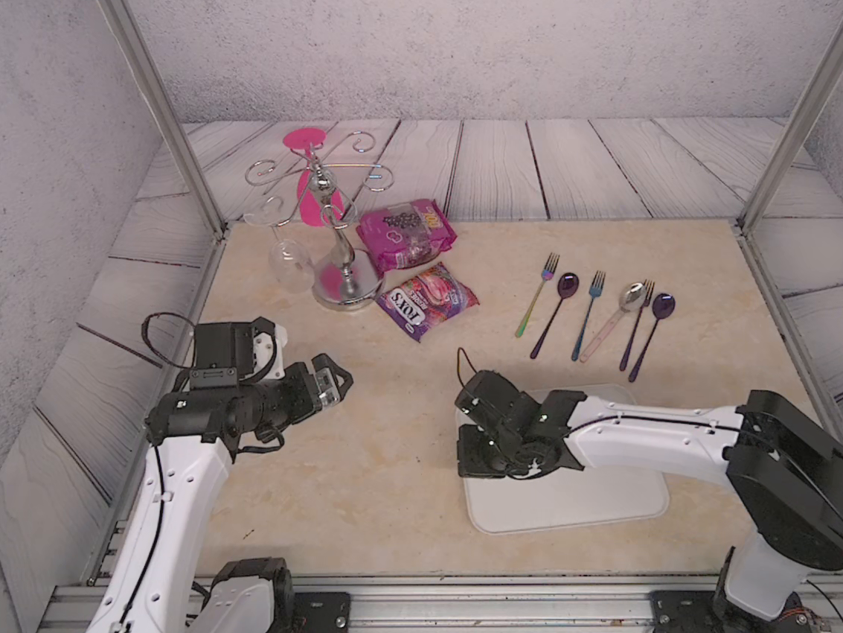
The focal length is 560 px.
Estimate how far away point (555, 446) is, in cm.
61.6
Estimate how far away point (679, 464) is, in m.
0.518
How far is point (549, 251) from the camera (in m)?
1.178
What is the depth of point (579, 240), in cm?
121.2
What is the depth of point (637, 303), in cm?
107.6
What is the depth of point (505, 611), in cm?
76.1
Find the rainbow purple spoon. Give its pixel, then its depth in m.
(567, 287), 1.109 m
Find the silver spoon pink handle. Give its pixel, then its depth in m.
(632, 298), 1.083 m
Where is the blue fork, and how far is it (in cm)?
(597, 282), 112.6 cm
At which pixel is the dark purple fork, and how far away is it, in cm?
(648, 286), 111.0 cm
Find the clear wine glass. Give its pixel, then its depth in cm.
(292, 268), 94.5 cm
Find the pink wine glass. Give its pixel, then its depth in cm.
(318, 202), 97.2 cm
